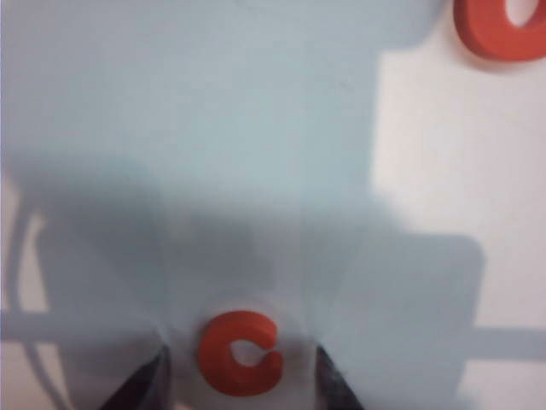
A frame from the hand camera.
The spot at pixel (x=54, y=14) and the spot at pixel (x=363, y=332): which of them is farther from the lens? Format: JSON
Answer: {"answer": "spot at pixel (x=363, y=332)"}
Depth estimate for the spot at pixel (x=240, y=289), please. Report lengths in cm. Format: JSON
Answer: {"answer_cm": 10.0}
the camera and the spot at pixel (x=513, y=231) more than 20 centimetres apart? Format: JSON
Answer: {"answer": false}
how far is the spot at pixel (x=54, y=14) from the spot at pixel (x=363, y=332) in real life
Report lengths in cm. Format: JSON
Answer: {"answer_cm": 10.4}
